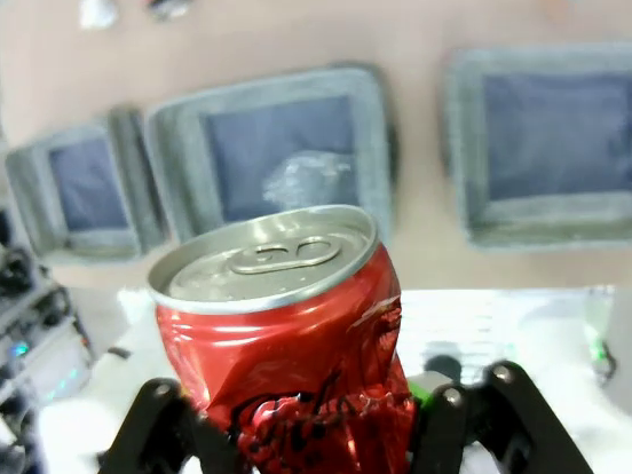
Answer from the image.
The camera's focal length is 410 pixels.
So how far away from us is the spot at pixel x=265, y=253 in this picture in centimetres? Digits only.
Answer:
13.4
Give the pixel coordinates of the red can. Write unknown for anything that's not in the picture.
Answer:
x=287, y=337
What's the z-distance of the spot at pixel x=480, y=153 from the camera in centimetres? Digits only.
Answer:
47.0
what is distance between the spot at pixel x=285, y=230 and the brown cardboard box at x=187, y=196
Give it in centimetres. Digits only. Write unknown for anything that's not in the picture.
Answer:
unknown
